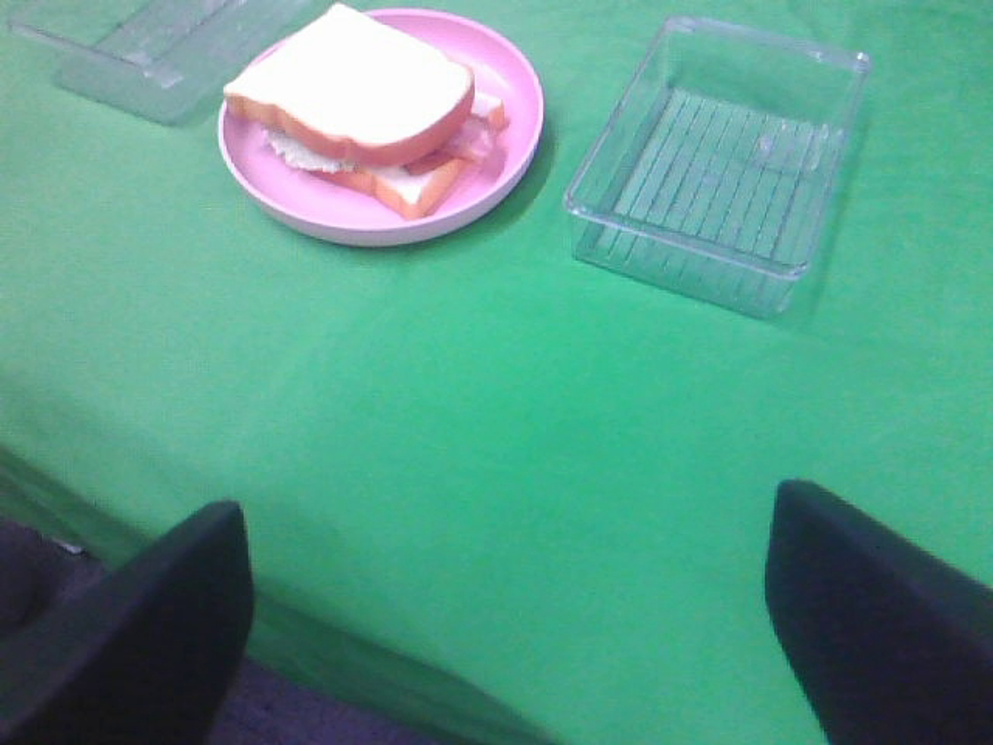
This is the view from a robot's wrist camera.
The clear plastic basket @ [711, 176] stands 43 mm high.
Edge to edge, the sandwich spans 107 mm.
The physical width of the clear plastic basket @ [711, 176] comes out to 140 mm.
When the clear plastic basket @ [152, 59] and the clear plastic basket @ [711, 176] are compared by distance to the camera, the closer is the clear plastic basket @ [711, 176].
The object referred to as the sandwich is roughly 151 mm long.
